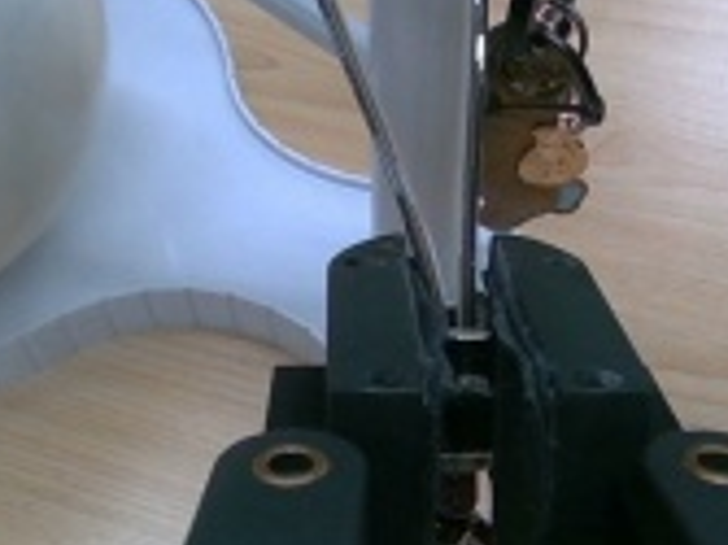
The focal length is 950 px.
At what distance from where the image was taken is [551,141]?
19.9 cm

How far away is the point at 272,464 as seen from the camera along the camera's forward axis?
0.07m

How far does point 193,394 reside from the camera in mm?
227

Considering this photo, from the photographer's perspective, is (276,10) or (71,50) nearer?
(276,10)

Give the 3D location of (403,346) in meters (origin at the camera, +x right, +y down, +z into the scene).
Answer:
(0.003, 0.006, 0.083)

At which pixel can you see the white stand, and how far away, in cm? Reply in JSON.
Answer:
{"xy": [172, 246], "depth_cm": 23.6}

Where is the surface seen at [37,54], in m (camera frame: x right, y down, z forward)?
(-0.062, -0.041, 0.179)

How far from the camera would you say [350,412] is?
0.252 ft

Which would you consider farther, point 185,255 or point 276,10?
point 185,255

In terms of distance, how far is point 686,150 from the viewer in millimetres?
267

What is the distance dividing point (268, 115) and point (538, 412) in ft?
0.69

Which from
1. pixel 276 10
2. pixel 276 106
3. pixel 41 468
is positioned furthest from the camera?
pixel 276 106

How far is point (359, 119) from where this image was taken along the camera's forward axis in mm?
276

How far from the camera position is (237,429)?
22.2 cm

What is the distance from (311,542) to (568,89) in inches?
5.21

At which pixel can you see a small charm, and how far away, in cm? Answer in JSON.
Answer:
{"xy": [534, 71], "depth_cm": 17.8}

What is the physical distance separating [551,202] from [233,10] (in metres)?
0.14

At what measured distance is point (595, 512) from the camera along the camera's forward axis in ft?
0.26

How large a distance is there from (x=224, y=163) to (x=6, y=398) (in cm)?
8.0
